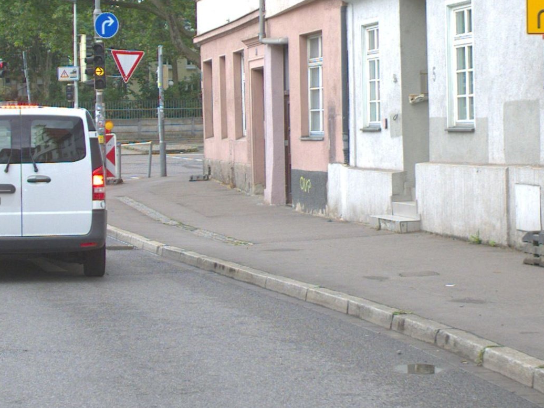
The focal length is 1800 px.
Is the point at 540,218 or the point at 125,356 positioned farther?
the point at 540,218

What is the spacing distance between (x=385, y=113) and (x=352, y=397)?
689 inches

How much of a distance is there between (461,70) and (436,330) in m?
10.6

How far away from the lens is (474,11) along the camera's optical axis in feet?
76.4

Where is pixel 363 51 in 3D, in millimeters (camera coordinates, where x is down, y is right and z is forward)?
(-2417, 1461, 28593)

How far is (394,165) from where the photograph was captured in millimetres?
27125

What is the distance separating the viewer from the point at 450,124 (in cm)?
2416

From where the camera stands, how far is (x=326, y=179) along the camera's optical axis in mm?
30987

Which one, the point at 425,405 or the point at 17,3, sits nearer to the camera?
the point at 425,405

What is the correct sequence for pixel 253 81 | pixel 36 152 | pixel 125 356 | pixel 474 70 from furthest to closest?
pixel 253 81 > pixel 474 70 > pixel 36 152 > pixel 125 356

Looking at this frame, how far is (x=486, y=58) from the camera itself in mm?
22909

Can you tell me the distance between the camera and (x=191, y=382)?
37.7ft

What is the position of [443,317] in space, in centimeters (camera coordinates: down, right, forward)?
(88, 133, 1405)

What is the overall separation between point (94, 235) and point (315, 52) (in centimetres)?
1346

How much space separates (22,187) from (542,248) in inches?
231

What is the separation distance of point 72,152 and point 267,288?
3.75 meters

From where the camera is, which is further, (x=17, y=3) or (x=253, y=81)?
(x=17, y=3)

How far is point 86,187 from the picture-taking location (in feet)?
61.8

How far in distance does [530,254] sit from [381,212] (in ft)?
22.4

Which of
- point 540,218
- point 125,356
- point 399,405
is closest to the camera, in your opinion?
point 399,405

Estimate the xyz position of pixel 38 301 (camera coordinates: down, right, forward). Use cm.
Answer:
(92, -222, 1712)

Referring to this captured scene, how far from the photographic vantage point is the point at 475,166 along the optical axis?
2304 cm

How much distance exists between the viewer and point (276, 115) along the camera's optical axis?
36.1m
